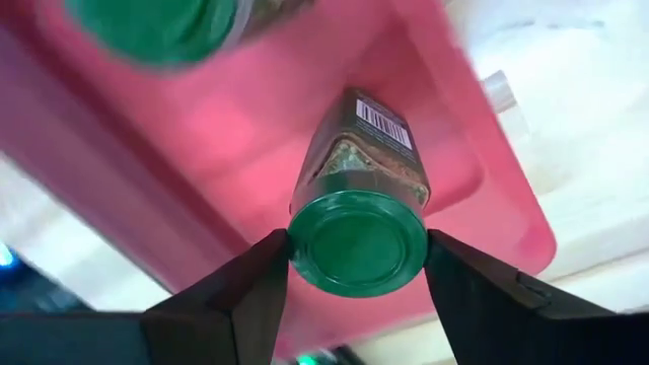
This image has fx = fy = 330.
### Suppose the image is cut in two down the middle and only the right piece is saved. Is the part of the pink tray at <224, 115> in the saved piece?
no

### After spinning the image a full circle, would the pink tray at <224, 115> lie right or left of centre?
left

